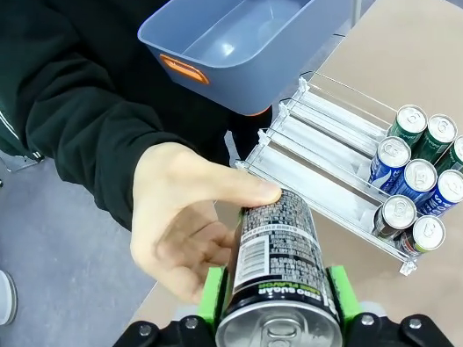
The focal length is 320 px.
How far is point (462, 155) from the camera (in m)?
0.434
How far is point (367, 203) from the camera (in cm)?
56.8
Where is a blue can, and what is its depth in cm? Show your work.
Pixel: (392, 157)
Endpoints: (374, 155), (402, 170)
Apparent size = sqrt((402 - 374)^2 + (170 - 155)^2) = 32 px
Actual size ≈ 4.8 cm
Depth = focal length * actual size / apparent size = 320 * 4.8 / 32 = 48.0 cm
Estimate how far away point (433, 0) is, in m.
0.737
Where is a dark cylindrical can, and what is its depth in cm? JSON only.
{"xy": [395, 216], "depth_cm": 43.7}
